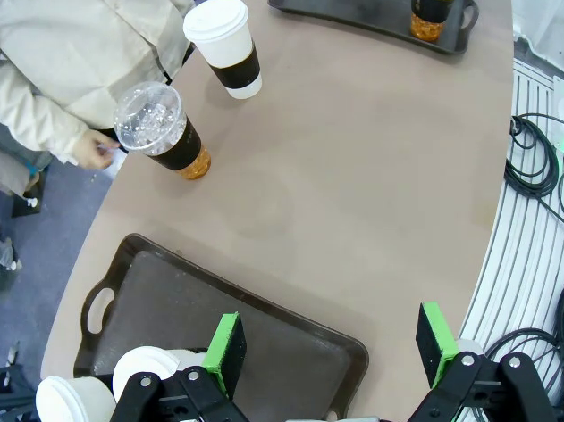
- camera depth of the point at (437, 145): 439 millimeters
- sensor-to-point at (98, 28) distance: 461 millimeters
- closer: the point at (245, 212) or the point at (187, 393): The point at (187, 393)
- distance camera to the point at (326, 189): 450 millimeters
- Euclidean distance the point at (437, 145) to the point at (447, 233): 133 millimeters
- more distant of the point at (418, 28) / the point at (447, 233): The point at (418, 28)
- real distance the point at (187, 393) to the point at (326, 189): 385 millimeters
